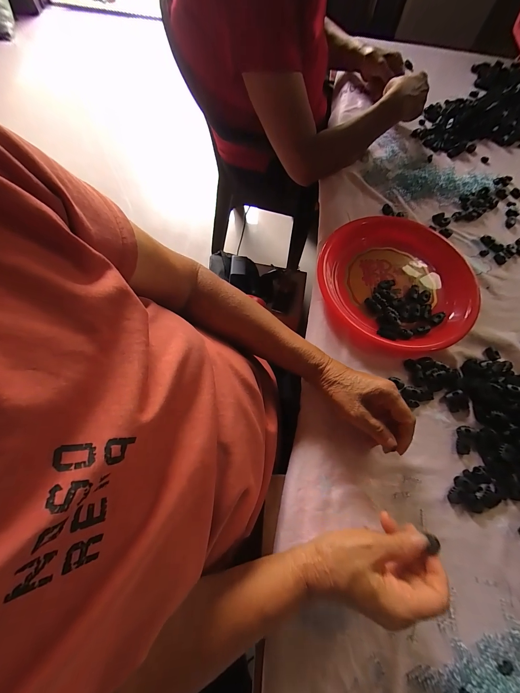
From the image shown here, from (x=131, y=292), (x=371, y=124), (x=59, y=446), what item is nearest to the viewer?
(x=59, y=446)

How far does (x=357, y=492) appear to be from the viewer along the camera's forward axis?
1.100ft

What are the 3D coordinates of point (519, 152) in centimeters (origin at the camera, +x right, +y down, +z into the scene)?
(58.9, -44.1, 60.0)

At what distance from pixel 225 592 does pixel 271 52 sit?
931 mm

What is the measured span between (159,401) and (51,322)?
0.273 feet

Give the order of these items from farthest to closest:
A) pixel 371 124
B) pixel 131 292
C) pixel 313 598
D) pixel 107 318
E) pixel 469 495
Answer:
pixel 371 124 > pixel 469 495 > pixel 313 598 > pixel 131 292 > pixel 107 318

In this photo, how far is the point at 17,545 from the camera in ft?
0.387

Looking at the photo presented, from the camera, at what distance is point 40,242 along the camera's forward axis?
0.159 metres

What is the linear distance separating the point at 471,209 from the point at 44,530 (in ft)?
2.451

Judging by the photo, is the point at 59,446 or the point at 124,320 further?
the point at 124,320

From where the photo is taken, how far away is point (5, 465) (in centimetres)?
12.3

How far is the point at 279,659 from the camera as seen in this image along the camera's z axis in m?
0.280

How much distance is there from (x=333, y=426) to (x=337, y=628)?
0.212 meters

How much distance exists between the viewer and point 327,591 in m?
0.239

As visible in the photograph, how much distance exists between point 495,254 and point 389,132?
0.355 m

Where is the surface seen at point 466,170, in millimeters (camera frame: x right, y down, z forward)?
(437, -373, 560)

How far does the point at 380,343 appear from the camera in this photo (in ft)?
1.304

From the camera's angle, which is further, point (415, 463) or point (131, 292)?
point (415, 463)

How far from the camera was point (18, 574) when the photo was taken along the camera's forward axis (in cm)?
12.4

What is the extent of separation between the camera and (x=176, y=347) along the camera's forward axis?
239 millimetres

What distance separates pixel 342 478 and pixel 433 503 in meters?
0.117

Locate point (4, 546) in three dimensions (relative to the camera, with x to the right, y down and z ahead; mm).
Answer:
(-112, 88, 116)
